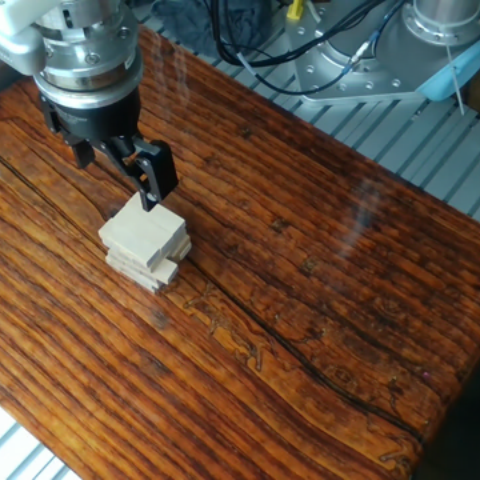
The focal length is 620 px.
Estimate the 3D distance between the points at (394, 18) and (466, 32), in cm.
11.2
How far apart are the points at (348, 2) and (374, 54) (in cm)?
8.6
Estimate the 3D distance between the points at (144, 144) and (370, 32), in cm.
51.7
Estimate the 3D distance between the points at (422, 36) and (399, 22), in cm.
6.4
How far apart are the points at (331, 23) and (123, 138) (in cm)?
56.2
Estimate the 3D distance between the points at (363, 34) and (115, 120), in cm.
54.6
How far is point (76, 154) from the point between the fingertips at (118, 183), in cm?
5.1
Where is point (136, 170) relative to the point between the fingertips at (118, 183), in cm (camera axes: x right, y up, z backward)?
3.0, 0.6, 6.9
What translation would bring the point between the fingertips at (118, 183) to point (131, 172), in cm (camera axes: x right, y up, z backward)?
2.6, 0.3, 7.2
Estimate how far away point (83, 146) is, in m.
0.635
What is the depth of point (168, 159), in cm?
55.6
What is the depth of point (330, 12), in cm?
97.1
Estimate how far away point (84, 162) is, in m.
0.653
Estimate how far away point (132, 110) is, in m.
0.528
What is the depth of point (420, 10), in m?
0.812
